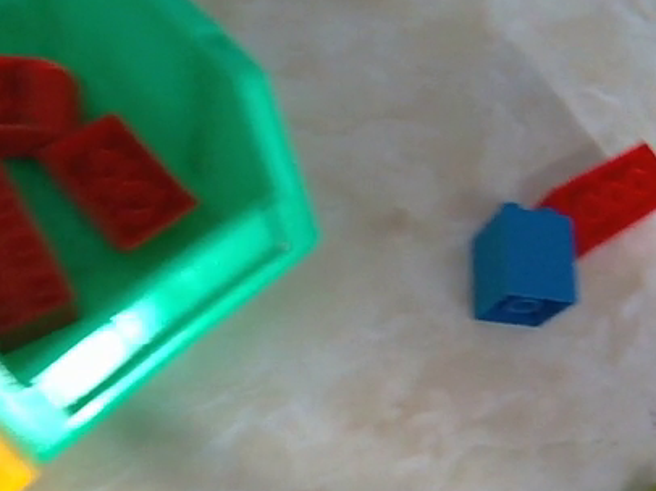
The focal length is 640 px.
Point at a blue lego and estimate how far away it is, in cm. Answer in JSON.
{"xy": [525, 257], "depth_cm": 25.0}
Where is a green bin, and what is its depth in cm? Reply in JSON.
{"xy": [88, 7], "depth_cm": 21.9}
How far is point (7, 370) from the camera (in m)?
0.174
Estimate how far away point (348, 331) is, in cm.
25.8
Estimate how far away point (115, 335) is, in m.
0.191
